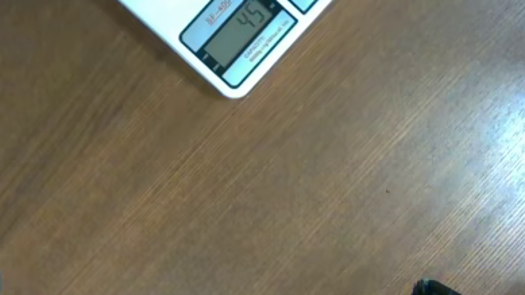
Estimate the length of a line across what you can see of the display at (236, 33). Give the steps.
Actual size ≈ 5.2 cm
Edges: (213, 58), (263, 5)
Size in the image = √((263 − 213)² + (58 − 5)²) = 73 px
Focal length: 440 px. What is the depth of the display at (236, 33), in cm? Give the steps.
Depth = focal length × actual size ÷ size in the image = 440 × 5.2 ÷ 73 = 31.3 cm
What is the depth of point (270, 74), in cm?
32.6
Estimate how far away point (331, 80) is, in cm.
32.4
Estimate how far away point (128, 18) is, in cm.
33.3
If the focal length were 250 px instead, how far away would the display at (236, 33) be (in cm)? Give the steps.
Depth = focal length × actual size ÷ size in the image = 250 × 5.2 ÷ 73 = 17.8 cm
